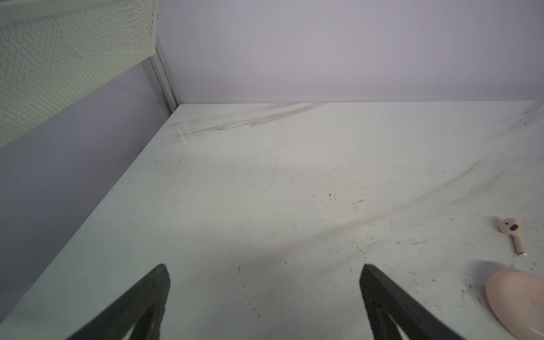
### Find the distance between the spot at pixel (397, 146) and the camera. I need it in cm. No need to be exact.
~28 centimeters.

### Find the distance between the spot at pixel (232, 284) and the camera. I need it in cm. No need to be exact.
~18 centimeters.

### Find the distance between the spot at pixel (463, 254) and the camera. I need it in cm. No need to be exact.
~18 centimeters.

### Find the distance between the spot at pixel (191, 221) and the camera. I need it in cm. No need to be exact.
~22 centimeters.

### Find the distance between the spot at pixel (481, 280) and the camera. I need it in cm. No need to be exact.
~16 centimeters.

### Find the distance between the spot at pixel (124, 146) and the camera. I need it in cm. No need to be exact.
~33 centimeters.

